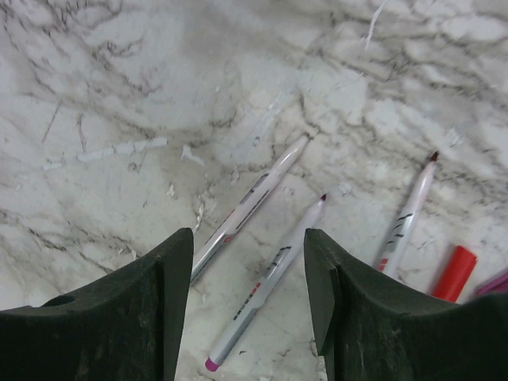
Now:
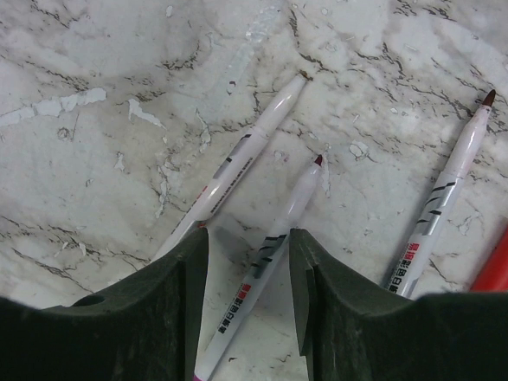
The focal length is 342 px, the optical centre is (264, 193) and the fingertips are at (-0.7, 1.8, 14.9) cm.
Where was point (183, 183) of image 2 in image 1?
[216, 207]
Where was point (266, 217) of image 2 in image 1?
[275, 236]
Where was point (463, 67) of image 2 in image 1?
[416, 135]
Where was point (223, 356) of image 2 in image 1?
[232, 349]
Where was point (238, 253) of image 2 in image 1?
[253, 263]
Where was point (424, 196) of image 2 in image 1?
[392, 225]
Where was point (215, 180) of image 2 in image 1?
[241, 205]
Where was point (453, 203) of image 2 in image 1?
[412, 230]
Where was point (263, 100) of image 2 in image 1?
[278, 151]
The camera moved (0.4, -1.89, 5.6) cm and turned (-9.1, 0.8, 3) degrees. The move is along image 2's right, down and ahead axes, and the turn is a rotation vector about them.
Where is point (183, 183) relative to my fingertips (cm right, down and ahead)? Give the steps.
Same point in image 1: (216, 207)
Lens distortion: small
Corrected for the turn = (216, 207) rotated by (9.1, -0.8, -3) degrees = (210, 155)
Parallax in y = 155 − 183 = -28 px
Pixels from centre = 155 − 193 = -38 px
Depth = (focal length × move down − pixels from centre × move ahead) / parallax = (342 × (-1.89) − (-38) × 5.6) / (-28) = (-646.38 − (-212.8)) / (-28) = -433.58 / (-28) = 15.5 cm
Right of the camera = (x − centre x) × depth / focal length = (183 − 264) × 15.5 / 342 = -3.7 cm
Down from the camera = (y − centre y) × depth / focal length = (183 − 193) × 15.5 / 342 = -0.5 cm
Offset = (right, down, depth) − fingertips = (-3.7, -0.5, 15.5) − (-0.7, 1.8, 14.9) = (-3.0, -2.3, 0.6) cm
Would closing now pinch that exact spot? no
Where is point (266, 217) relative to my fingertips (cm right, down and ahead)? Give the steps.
Same point in image 1: (275, 236)
Lens distortion: small
Corrected for the turn = (275, 236) rotated by (9.1, -0.8, -3) degrees = (271, 181)
Parallax in y = 181 − 217 = -36 px
Pixels from centre = 181 − 193 = -12 px
Depth = (focal length × move down − pixels from centre × move ahead) / parallax = (342 × (-1.89) − (-12) × 5.6) / (-36) = (-646.38 − (-67.2)) / (-36) = -579.18 / (-36) = 16.1 cm
Right of the camera = (x − centre x) × depth / focal length = (266 − 264) × 16.1 / 342 = 0.1 cm
Down from the camera = (y − centre y) × depth / focal length = (217 − 193) × 16.1 / 342 = 1.1 cm
Offset = (right, down, depth) − fingertips = (0.1, 1.1, 16.1) − (-0.7, 1.8, 14.9) = (0.8, -0.7, 1.2) cm
Would closing now pinch that exact spot? maybe
